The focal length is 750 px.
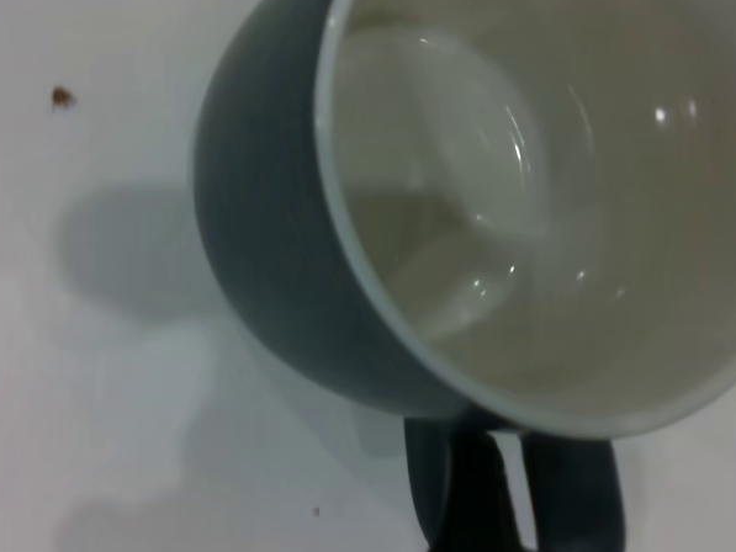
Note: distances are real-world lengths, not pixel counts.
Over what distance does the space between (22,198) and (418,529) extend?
12.7 cm

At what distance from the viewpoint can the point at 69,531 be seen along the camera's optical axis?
170 mm

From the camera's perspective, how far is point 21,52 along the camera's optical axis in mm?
166

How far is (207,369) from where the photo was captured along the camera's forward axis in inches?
7.09

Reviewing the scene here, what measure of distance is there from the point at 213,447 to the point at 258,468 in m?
0.01

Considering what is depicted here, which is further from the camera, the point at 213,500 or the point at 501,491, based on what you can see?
the point at 213,500

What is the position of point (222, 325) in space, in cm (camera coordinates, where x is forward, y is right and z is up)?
(18.1, -3.5, -1.2)

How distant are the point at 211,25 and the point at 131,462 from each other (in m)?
0.10

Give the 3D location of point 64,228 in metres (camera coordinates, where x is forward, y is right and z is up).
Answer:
(0.170, -0.069, 0.011)

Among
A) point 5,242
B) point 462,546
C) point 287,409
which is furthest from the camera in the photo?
point 287,409

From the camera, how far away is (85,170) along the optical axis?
0.561 ft

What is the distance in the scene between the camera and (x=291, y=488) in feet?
0.61

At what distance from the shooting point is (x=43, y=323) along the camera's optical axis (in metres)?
0.17

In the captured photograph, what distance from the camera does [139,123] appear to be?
0.573ft

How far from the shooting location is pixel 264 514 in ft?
0.61
